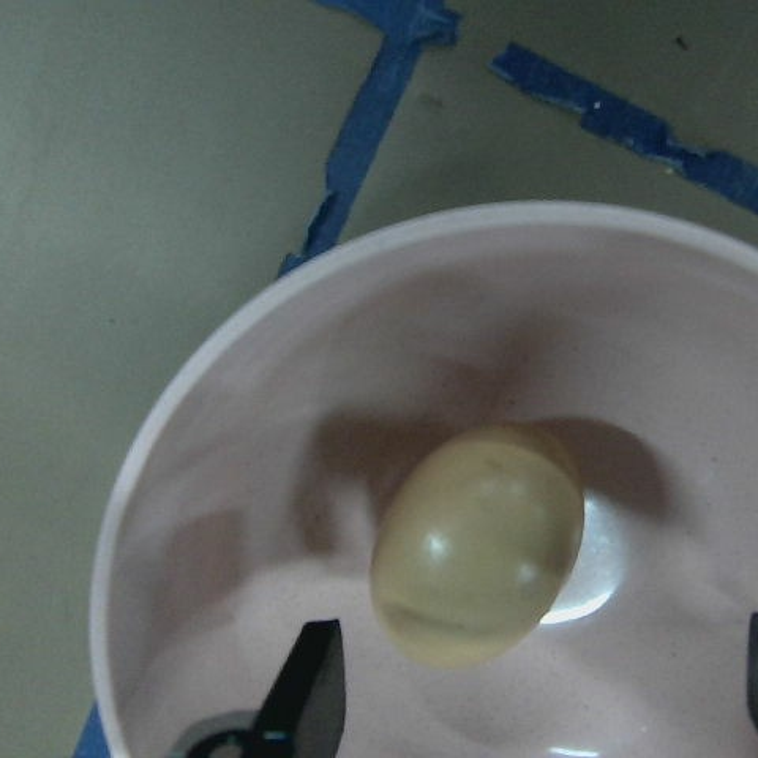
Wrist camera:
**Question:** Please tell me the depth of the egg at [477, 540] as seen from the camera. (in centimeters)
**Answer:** 14.8 cm

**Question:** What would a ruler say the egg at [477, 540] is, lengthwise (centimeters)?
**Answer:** 5.5 cm

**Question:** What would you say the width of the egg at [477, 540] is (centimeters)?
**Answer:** 3.9 cm

